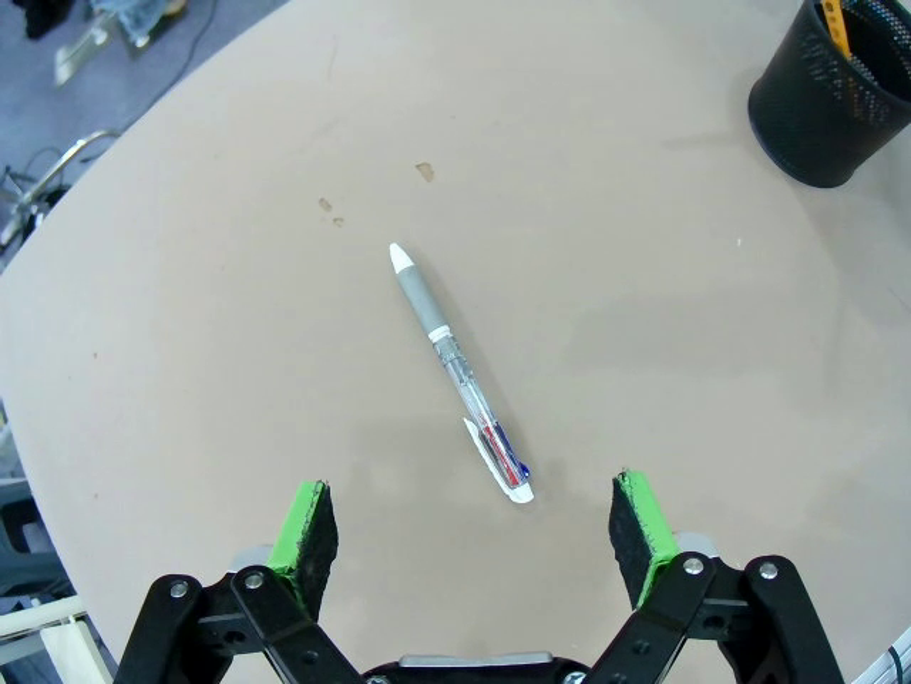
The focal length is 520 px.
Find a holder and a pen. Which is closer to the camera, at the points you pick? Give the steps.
Holder: pixel (833, 93), depth ≈ 16.4 cm
Pen: pixel (456, 368), depth ≈ 24.2 cm
Compare the depths: 16.4 < 24.2
Closer: holder
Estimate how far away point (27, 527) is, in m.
1.359
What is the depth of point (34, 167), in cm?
140.3
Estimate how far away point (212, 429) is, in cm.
26.5
